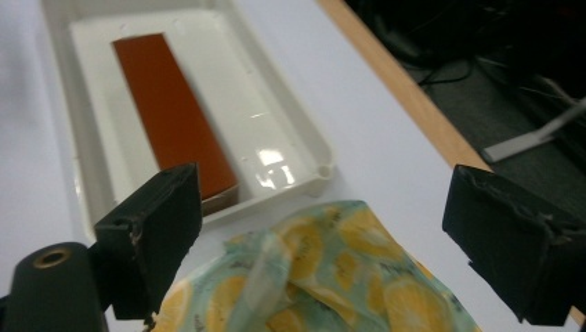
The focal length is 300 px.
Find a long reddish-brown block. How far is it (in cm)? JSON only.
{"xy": [181, 139], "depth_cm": 23.1}
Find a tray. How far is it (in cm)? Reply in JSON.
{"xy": [275, 147], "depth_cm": 31.4}
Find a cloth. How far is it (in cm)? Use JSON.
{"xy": [318, 273], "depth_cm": 22.5}
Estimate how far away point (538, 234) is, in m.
0.062
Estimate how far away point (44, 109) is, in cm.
28.6
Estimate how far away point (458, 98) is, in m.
1.462
